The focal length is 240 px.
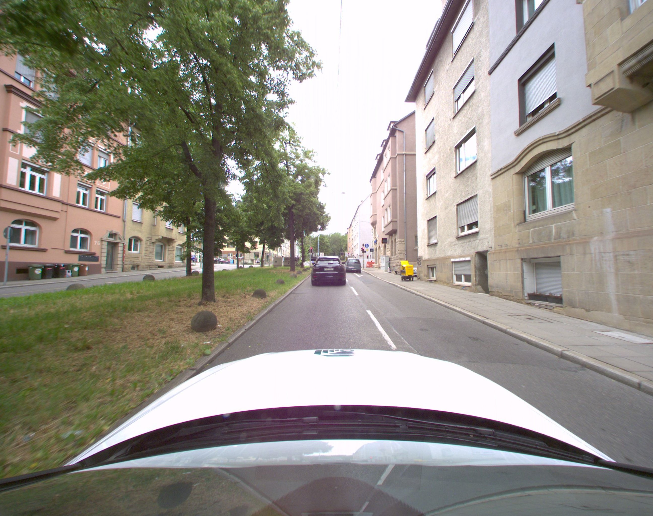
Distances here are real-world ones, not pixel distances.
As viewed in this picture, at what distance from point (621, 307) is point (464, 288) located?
642 cm

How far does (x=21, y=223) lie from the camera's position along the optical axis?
16.9 metres

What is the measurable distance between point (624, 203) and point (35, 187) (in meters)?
29.8

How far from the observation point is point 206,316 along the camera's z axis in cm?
490

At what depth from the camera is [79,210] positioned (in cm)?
1784

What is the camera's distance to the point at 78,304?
19.9 ft

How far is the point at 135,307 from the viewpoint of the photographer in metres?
5.75

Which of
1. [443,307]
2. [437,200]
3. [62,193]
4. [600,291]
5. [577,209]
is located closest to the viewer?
[600,291]

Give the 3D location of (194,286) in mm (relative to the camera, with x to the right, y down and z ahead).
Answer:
(-5367, 1171, 9581)

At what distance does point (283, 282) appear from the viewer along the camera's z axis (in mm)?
12728

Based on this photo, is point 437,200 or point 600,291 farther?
point 437,200

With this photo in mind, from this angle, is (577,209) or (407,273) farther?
(407,273)

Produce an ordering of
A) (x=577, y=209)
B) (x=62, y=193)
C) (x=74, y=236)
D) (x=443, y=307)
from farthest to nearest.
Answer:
1. (x=74, y=236)
2. (x=62, y=193)
3. (x=443, y=307)
4. (x=577, y=209)

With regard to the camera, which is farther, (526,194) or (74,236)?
(74,236)

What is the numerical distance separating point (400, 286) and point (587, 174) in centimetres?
910

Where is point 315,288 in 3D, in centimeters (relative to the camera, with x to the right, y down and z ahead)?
(-80, 159, 1237)

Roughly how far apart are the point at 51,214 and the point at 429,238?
24.9 meters

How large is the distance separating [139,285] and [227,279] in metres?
3.86

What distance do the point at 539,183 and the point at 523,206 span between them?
867mm

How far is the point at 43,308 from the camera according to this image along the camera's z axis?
5512 millimetres

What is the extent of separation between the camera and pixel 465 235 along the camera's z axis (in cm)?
1189

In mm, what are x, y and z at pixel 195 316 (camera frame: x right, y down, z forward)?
(-2722, 1180, 4900)

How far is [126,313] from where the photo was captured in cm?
528
